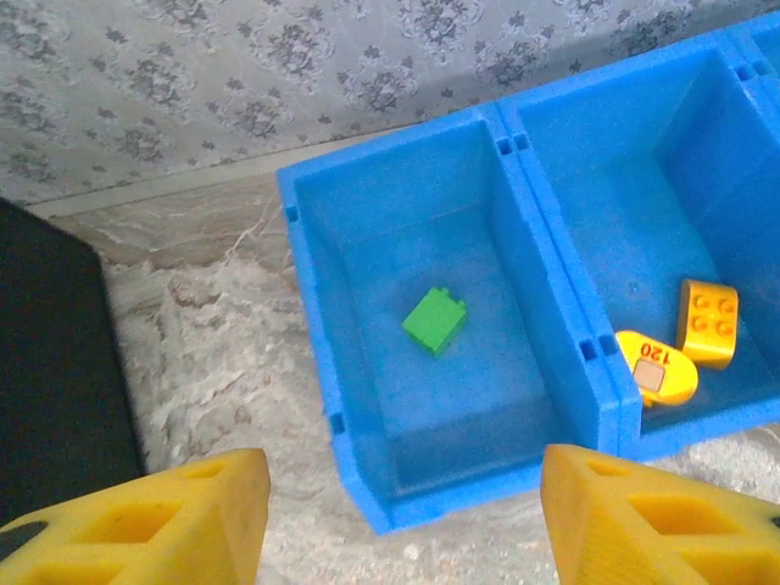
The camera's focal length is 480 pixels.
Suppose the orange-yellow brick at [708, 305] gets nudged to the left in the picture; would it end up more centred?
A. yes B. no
A

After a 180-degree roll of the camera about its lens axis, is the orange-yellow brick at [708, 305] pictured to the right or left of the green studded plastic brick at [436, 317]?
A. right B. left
B

